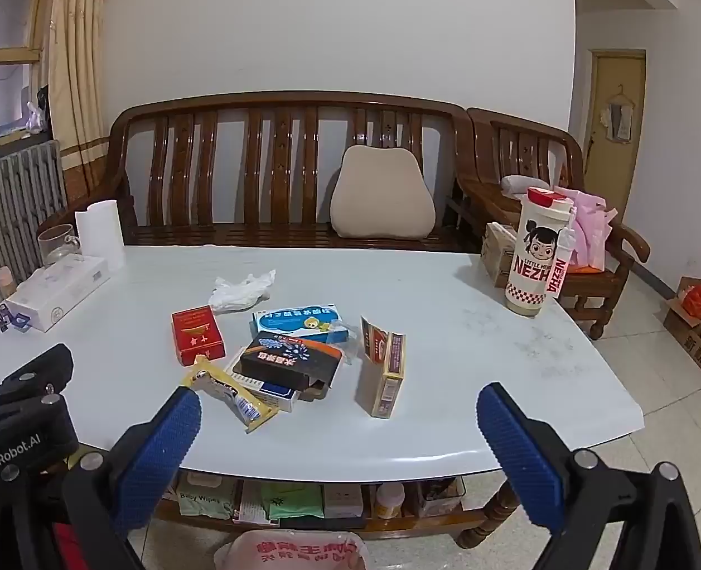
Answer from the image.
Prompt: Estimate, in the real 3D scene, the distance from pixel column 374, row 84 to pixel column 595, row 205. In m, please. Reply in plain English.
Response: 1.07 meters or so.

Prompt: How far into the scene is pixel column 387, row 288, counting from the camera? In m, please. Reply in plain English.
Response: Somewhere near 0.56 meters.

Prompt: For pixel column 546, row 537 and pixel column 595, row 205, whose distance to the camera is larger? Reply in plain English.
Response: That would be pixel column 595, row 205.

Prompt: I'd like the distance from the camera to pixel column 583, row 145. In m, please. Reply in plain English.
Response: About 2.69 meters from the camera.

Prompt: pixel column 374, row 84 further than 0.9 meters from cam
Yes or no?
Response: Yes

